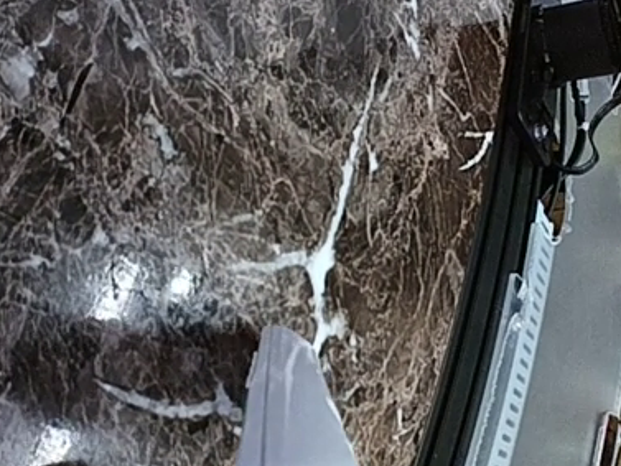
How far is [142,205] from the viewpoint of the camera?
0.164 m

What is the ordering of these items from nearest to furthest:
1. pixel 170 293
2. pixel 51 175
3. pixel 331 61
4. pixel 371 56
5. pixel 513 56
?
1. pixel 51 175
2. pixel 170 293
3. pixel 331 61
4. pixel 371 56
5. pixel 513 56

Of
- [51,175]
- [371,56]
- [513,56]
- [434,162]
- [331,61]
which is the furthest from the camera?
[513,56]

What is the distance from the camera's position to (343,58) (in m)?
0.237

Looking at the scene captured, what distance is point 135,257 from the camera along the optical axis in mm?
162

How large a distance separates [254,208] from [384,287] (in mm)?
84

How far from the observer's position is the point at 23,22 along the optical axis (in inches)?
5.31

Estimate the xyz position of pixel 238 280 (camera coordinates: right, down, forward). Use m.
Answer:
(-0.025, 0.016, 0.191)

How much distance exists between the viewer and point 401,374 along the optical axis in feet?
0.860

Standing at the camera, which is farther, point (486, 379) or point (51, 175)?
point (486, 379)

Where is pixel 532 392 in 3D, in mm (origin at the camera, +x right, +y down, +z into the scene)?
(165, 119, 388)

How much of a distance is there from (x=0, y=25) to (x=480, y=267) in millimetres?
280

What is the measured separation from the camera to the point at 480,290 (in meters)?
0.326

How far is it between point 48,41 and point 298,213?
0.363 ft

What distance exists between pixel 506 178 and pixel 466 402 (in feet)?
0.488

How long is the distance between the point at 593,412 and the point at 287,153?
503 millimetres

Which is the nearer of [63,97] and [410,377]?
[63,97]

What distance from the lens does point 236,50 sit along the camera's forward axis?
0.632 feet

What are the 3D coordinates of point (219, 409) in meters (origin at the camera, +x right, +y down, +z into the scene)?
(-0.030, 0.059, 0.183)

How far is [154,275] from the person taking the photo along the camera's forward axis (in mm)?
167

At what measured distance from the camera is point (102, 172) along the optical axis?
15.5 cm

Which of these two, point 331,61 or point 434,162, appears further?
point 434,162

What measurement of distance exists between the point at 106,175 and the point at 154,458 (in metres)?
0.088
